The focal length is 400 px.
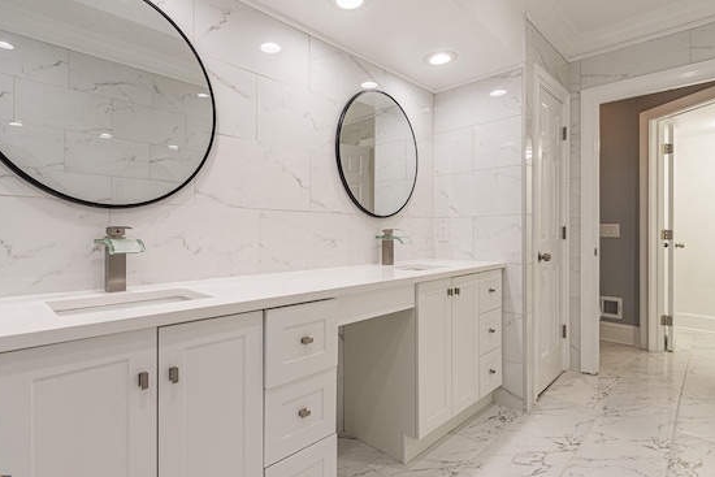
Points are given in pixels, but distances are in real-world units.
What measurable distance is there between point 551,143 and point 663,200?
1.45 m

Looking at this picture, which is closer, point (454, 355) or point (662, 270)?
point (454, 355)

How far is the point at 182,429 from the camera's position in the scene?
0.99m

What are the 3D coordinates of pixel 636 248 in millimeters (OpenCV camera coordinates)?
(2563, 91, 3772)

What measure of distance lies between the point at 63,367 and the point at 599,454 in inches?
88.1

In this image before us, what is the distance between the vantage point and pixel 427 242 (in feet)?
9.07

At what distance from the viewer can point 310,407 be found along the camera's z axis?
131 cm

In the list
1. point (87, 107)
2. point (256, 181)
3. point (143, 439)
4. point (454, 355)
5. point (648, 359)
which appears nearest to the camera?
point (143, 439)

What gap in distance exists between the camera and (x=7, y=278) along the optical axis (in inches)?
44.0

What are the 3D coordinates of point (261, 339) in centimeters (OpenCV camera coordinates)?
(-28, 29, 116)

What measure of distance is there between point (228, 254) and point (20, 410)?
3.00ft

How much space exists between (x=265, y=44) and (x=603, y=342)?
3992 mm

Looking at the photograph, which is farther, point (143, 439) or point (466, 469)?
point (466, 469)

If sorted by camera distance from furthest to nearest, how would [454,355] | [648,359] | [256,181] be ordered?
[648,359] → [454,355] → [256,181]

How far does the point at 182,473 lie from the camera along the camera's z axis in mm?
998

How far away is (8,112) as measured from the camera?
3.62 ft

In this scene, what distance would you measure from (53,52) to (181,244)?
724mm

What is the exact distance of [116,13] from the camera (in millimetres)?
1308

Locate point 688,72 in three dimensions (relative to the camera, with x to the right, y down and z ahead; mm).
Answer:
(2107, -1065, 2586)

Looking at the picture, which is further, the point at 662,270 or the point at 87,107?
the point at 662,270

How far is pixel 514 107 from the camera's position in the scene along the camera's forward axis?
8.02ft

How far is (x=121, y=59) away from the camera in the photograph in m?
1.32

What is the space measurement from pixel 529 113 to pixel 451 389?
1681 millimetres
